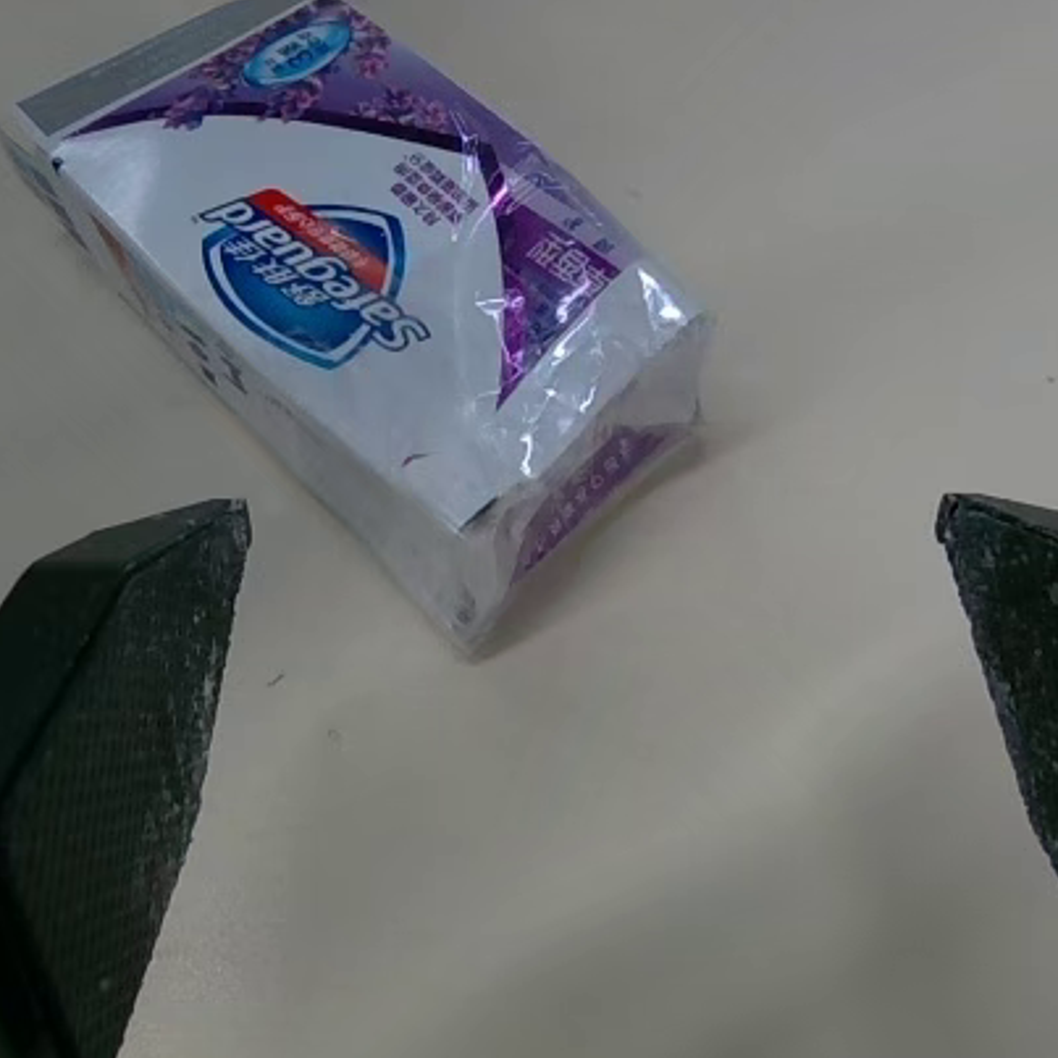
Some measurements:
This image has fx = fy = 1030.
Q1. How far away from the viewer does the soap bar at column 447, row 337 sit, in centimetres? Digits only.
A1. 14.3

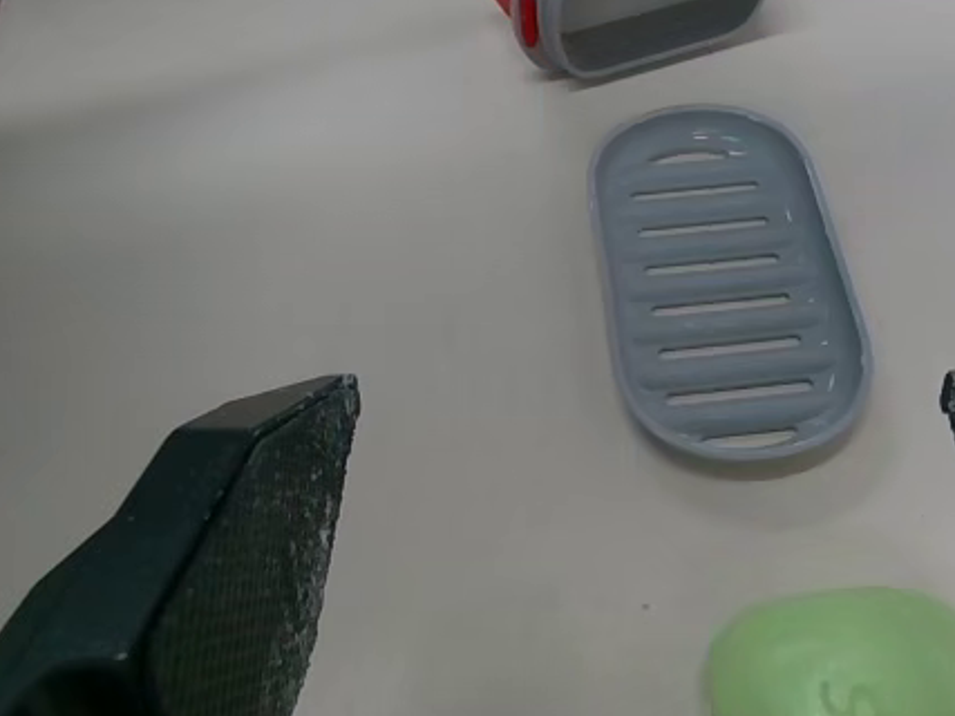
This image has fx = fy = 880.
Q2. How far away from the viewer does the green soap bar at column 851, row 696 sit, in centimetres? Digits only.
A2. 13.9

